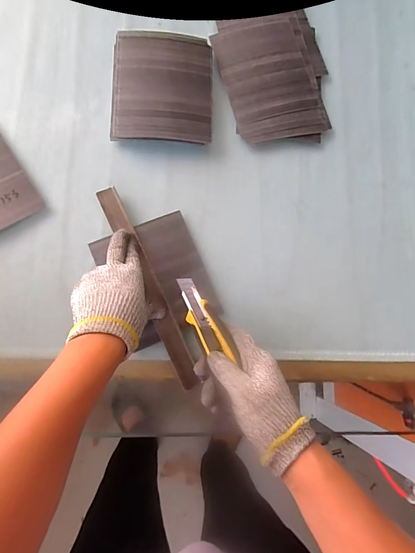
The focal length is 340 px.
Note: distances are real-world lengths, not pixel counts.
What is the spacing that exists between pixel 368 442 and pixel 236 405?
64.7 centimetres

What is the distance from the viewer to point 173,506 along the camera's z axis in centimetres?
109.4

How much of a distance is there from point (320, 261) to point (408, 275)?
0.135 metres

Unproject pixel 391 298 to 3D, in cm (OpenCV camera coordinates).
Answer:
(26.9, 3.2, 49.4)

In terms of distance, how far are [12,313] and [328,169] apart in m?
0.497

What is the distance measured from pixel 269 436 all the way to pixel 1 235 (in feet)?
1.361

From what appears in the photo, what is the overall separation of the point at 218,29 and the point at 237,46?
43 millimetres

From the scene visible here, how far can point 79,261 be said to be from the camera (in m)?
0.459

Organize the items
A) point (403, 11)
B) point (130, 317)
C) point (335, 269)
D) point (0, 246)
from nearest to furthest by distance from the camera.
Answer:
point (130, 317) < point (0, 246) < point (335, 269) < point (403, 11)

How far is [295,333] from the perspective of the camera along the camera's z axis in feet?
1.590

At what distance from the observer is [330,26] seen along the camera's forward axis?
546 mm

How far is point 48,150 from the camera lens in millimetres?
479

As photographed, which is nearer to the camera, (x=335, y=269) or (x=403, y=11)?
(x=335, y=269)

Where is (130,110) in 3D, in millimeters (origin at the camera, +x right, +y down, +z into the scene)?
(-108, -232, 470)

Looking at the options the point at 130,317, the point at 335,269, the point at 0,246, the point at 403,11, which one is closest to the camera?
the point at 130,317

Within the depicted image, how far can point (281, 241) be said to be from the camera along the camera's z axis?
502 millimetres

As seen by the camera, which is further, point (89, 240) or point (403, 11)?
point (403, 11)

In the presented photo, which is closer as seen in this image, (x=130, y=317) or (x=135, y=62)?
(x=130, y=317)

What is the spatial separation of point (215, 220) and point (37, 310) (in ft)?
0.897

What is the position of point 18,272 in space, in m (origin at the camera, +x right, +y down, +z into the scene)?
(-0.253, -0.005, 0.451)

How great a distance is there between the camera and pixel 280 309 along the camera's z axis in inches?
19.20

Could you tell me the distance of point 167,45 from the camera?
48.6cm

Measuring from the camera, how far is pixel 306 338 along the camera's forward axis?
48.5cm
